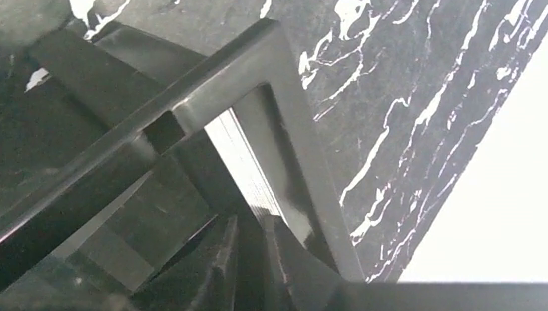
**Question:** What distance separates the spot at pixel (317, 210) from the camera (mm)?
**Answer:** 139 millimetres

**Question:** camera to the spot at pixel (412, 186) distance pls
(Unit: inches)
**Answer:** 13.3 inches

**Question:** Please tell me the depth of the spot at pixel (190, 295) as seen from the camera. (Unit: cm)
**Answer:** 7.7 centimetres

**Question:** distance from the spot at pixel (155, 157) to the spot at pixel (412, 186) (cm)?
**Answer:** 28.3 centimetres

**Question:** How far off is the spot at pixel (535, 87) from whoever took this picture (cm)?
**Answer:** 41.1 centimetres

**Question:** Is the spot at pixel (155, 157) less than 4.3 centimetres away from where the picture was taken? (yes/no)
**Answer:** no

